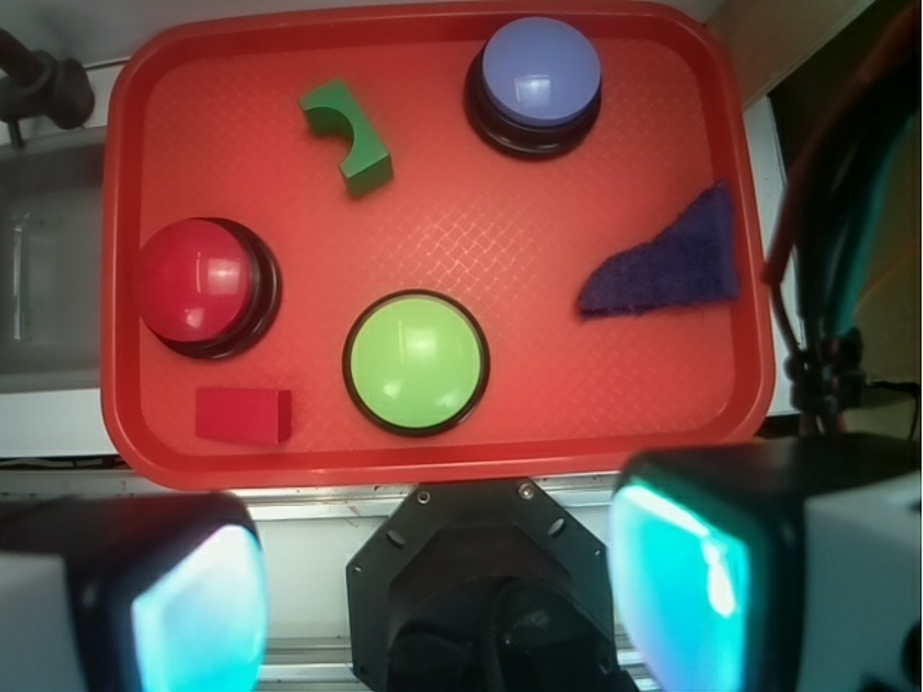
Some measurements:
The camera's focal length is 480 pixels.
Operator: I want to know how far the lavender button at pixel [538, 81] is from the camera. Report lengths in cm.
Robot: 27.2
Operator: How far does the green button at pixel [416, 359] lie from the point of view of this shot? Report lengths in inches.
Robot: 10.3
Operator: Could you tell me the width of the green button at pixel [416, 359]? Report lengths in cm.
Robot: 8.1
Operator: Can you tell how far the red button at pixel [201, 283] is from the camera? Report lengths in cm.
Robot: 26.4
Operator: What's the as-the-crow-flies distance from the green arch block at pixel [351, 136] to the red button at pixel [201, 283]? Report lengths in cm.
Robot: 12.9
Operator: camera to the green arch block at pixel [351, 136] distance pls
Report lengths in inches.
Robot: 11.6
